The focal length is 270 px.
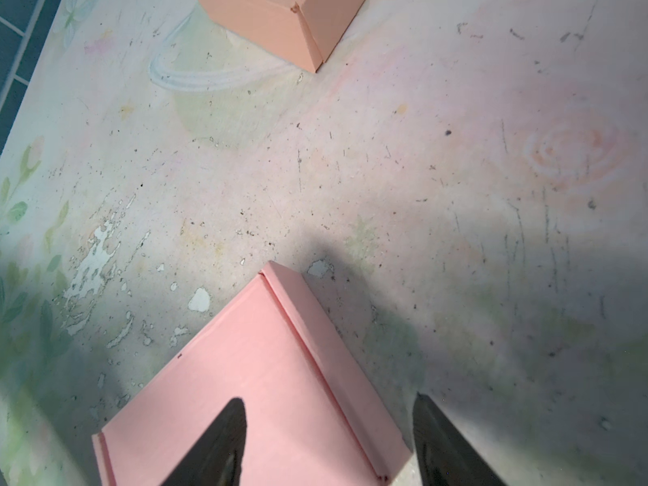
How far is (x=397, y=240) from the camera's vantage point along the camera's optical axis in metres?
0.159

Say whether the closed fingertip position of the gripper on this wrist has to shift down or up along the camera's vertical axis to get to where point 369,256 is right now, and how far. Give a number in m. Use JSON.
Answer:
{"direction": "up", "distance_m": 0.046}

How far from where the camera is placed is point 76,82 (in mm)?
366

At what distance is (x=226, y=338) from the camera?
0.464ft

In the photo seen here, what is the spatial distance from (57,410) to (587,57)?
1.528ft

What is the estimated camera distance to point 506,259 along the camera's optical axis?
5.37 inches

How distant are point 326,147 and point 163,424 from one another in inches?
7.24

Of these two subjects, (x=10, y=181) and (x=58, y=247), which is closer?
(x=58, y=247)

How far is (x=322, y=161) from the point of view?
0.624 feet

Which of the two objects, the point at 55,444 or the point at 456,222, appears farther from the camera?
the point at 55,444

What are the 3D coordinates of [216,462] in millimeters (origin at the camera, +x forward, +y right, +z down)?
(68, -27, 52)

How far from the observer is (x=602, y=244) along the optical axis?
12.3 centimetres

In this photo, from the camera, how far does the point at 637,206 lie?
0.397ft

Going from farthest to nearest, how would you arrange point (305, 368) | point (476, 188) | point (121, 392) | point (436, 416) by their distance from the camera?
point (121, 392) → point (476, 188) → point (305, 368) → point (436, 416)

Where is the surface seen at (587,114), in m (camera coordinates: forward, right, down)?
(0.135, 0.128, -0.058)

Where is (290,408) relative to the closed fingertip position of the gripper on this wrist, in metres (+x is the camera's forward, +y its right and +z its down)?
(0.028, -0.014, 0.015)

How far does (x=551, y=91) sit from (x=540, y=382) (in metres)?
0.135

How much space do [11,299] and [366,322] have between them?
437 mm

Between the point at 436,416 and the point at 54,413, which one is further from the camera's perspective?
the point at 54,413

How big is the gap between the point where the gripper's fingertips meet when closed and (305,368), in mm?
30

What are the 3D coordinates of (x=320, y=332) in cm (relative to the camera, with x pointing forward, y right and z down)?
(13.9, -0.1, 4.3)

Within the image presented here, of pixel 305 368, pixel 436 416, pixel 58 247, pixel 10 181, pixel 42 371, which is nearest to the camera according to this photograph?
pixel 436 416

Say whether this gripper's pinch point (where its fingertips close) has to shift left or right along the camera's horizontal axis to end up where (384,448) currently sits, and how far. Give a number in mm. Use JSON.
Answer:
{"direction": "right", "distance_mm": 27}

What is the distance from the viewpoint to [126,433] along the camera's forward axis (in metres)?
0.156

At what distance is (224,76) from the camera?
0.815 feet

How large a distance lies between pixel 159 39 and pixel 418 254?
345 mm

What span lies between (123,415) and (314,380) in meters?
0.129
